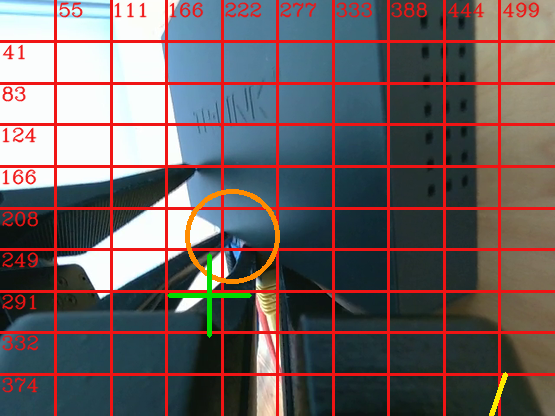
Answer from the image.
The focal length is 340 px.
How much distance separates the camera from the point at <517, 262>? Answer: 2.6 in
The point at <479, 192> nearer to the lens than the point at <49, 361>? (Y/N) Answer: N
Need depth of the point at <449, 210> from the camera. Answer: 2.6 in
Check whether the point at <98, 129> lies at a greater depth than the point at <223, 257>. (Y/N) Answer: Y
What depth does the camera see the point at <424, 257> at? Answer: 2.6 in
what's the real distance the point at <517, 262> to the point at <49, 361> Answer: 3.0 in
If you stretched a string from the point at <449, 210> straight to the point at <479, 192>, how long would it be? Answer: 0.3 in
